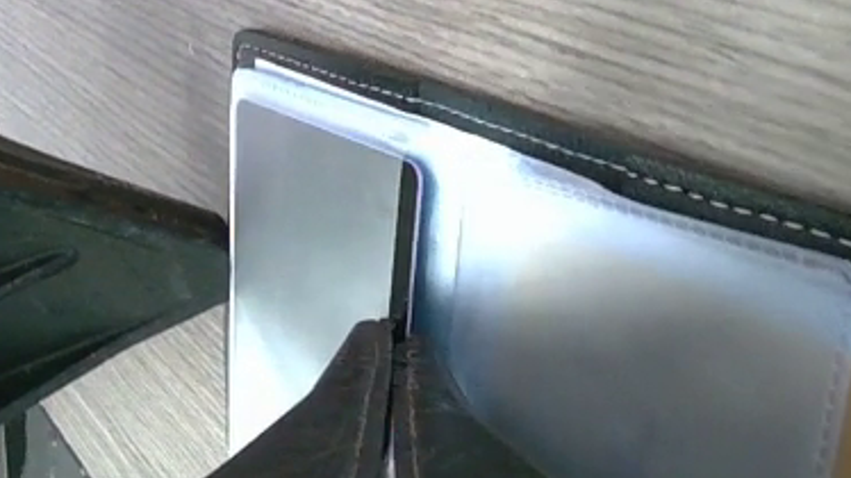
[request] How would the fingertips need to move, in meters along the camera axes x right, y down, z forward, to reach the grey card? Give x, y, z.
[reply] (-0.012, -0.013, 0.015)
